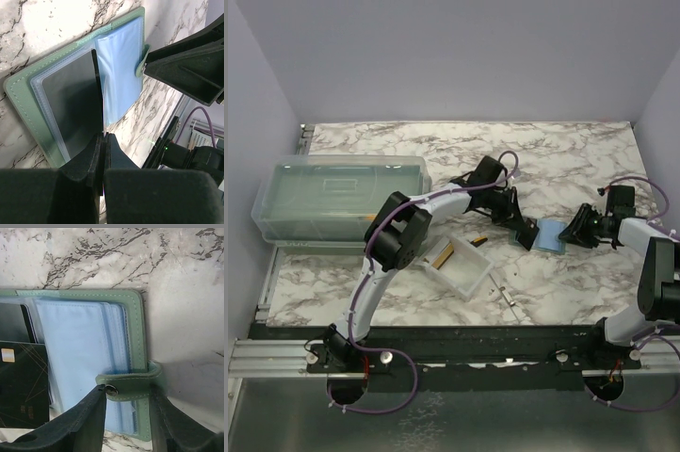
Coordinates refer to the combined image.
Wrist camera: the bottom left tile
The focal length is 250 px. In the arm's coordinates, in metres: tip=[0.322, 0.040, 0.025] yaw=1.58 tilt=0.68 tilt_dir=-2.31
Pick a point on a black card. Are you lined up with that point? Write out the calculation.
Black card: pixel (12, 385)
Spot straight below the gripper: (128, 389)
Offset right in the picture ≈ -0.098 m
Offset up in the picture ≈ -0.018 m
Picture right, in the arm's axes = (cos(yaw), sin(yaw)) = (cos(1.58), sin(1.58)) = (-0.009, 1.000)
Picture up, in the arm's axes = (-sin(yaw), cos(yaw)) = (-1.000, -0.009)
Move = offset right * picture right + offset up * picture up = -0.098 * (-0.009, 1.000) + (-0.018) * (-1.000, -0.009) = (0.019, -0.098) m
New position = tip + move = (0.322, 0.040) + (0.019, -0.098) = (0.341, -0.058) m
Length of the move = sqrt(0.019^2 + (-0.098)^2) = 0.100 m
Lined up (within 0.02 m)? 0.100 >= 0.02, so no
